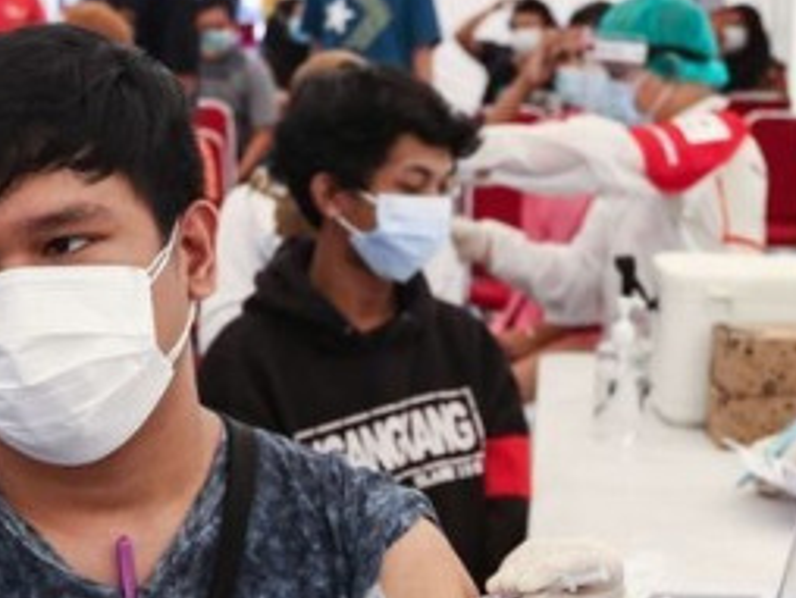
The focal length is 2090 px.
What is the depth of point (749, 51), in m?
7.75
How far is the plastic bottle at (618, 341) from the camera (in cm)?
323.6
